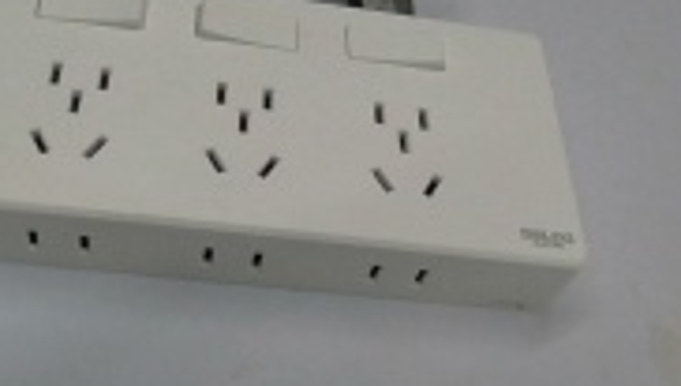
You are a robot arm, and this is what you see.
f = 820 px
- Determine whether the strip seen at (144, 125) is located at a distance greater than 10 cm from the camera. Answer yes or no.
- yes
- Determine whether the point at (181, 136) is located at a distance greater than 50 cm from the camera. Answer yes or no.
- no
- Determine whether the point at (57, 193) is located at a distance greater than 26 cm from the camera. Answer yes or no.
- no
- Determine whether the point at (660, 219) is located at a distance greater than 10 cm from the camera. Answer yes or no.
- yes
